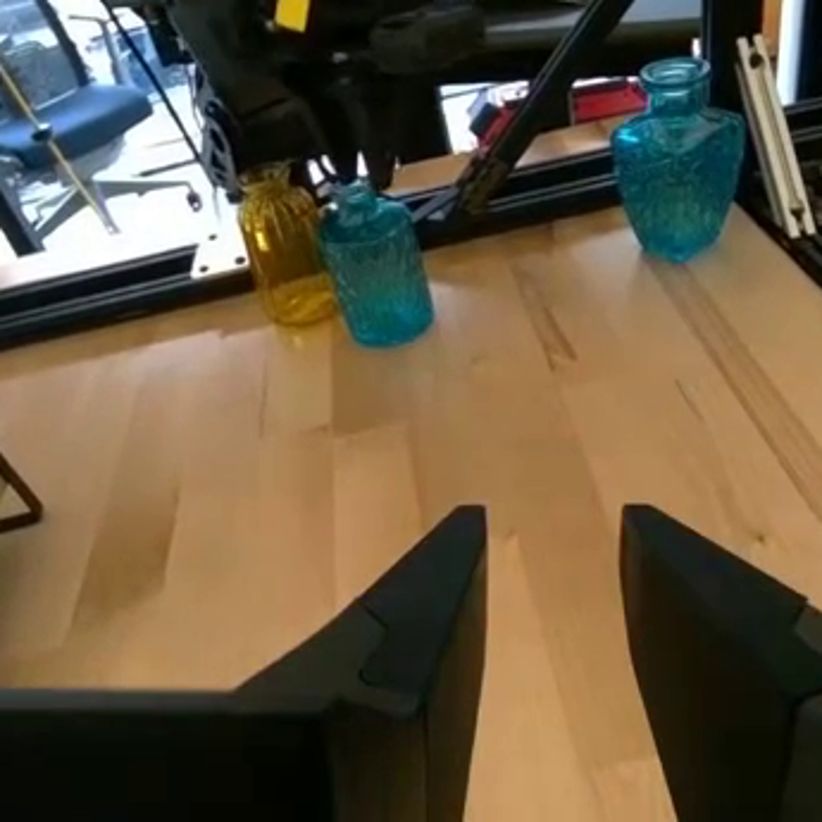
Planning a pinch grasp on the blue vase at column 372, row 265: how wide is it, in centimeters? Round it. 6 cm
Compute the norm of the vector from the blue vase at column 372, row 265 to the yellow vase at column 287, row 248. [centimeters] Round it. 7 cm
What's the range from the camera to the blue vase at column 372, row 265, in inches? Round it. 20 in
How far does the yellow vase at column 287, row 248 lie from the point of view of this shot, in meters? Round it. 0.53 m
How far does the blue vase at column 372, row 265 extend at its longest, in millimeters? 109 mm
